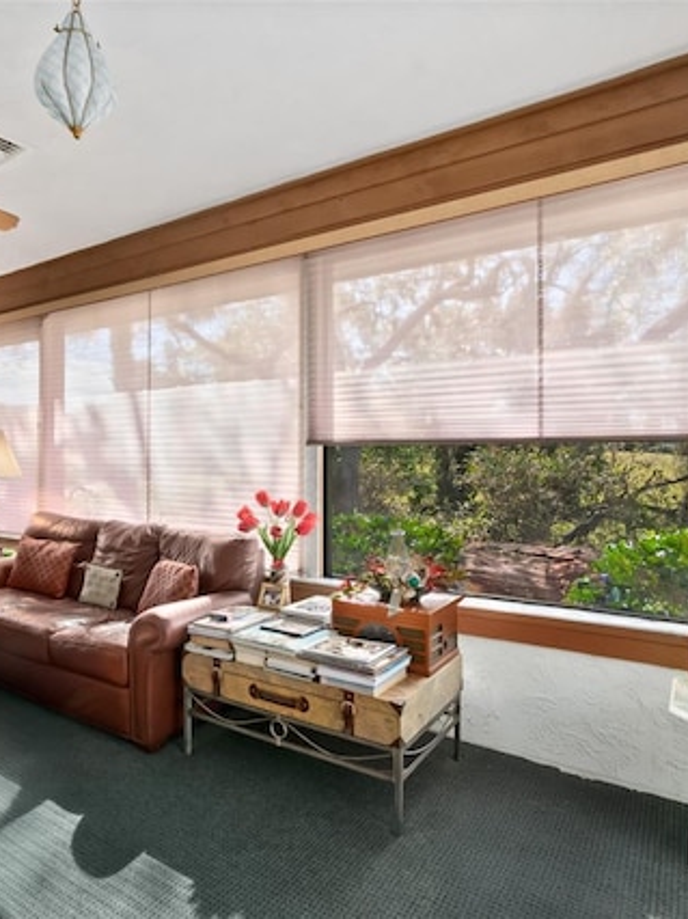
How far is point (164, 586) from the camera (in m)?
3.342
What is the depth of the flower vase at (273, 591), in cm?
313.3
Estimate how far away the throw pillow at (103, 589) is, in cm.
371.7
